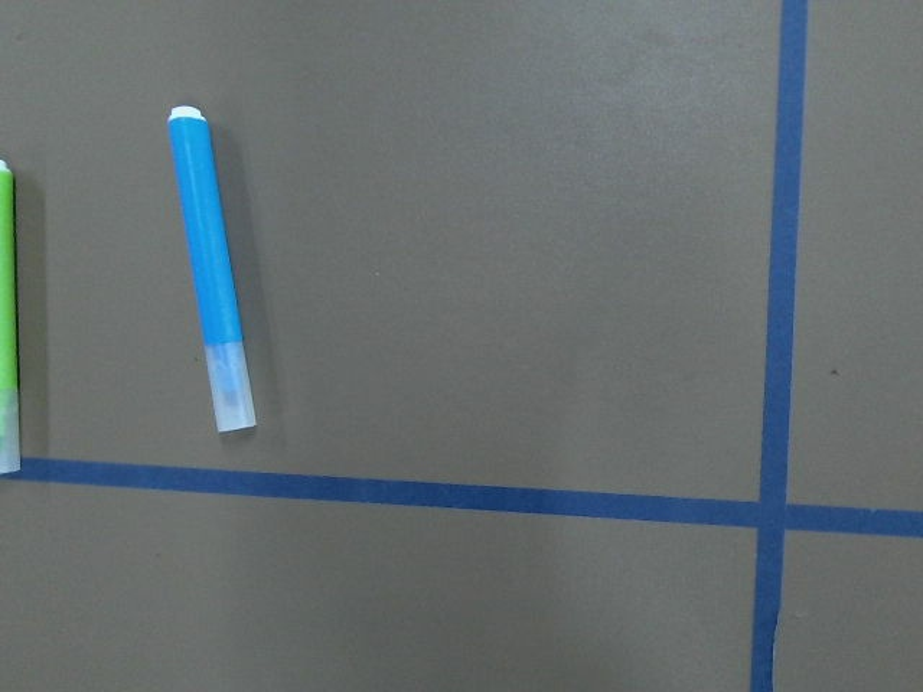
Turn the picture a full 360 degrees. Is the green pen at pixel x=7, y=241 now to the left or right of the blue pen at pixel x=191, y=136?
Left.
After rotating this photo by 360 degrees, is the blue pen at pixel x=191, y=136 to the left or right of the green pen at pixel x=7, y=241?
Right.
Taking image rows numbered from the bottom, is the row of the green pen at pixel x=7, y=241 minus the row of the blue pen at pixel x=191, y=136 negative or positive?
Negative.
